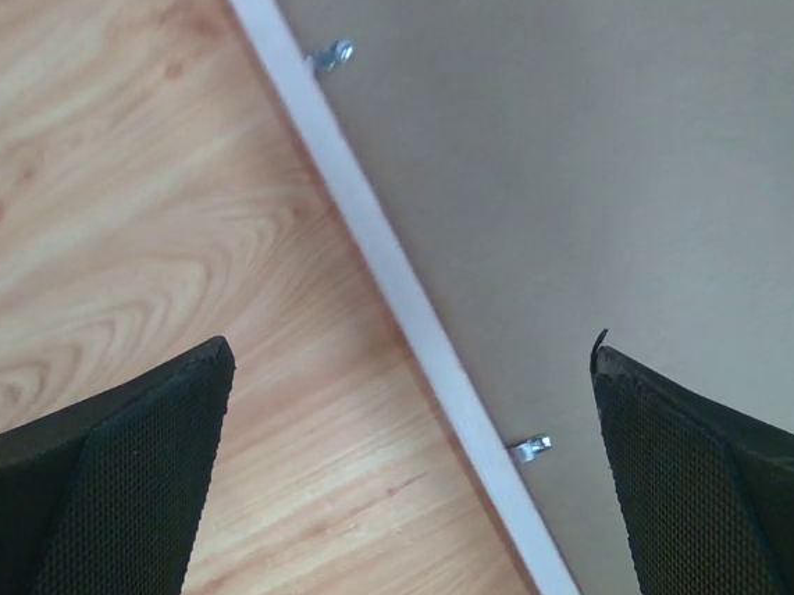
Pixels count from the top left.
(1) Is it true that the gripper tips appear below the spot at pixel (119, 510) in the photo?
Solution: No
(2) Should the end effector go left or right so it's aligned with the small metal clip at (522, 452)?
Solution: Right
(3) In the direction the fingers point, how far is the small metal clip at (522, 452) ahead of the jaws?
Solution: About 25 millimetres
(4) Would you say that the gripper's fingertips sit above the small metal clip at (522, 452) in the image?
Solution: Yes
